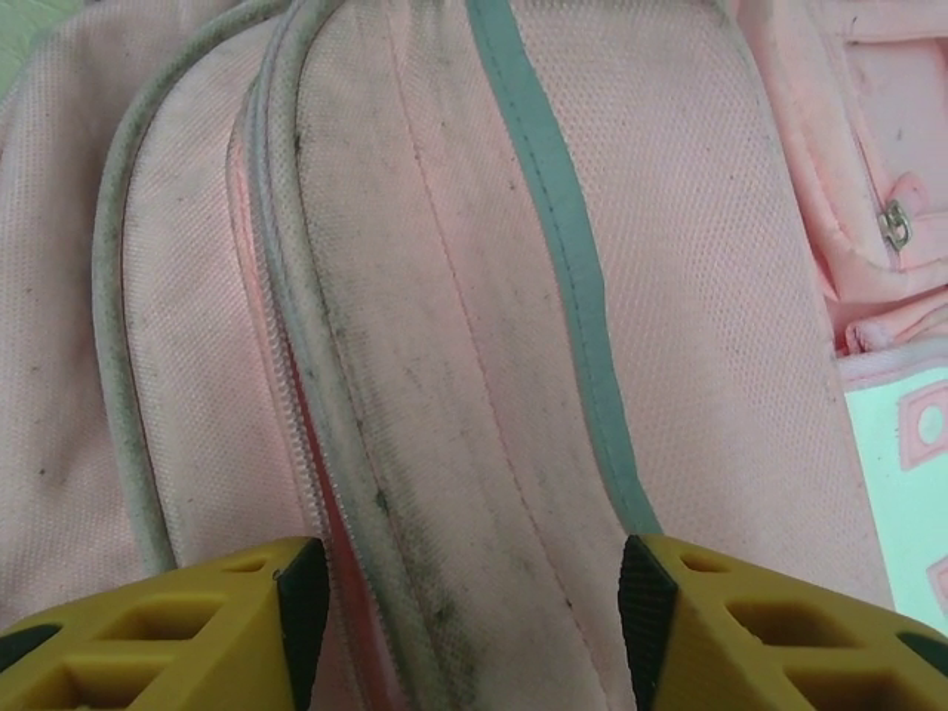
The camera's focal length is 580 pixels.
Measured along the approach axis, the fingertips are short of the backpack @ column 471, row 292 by 1.3 inches.
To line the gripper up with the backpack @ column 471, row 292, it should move 0.1 inches to the left and 1.4 inches up.
